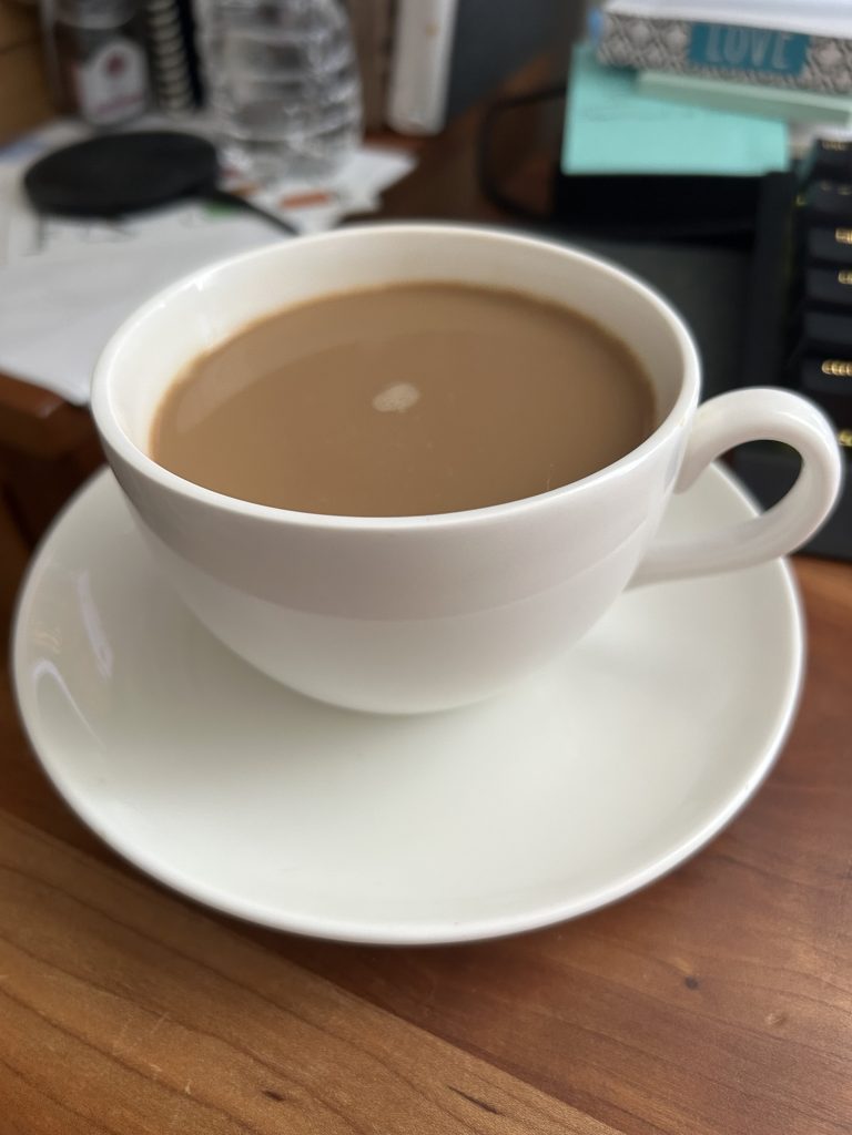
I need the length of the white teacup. 13.3 cm
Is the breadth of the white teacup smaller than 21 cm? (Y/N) Y
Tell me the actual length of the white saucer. 14.6 cm
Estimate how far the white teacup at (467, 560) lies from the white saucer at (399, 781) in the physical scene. 5.3 cm
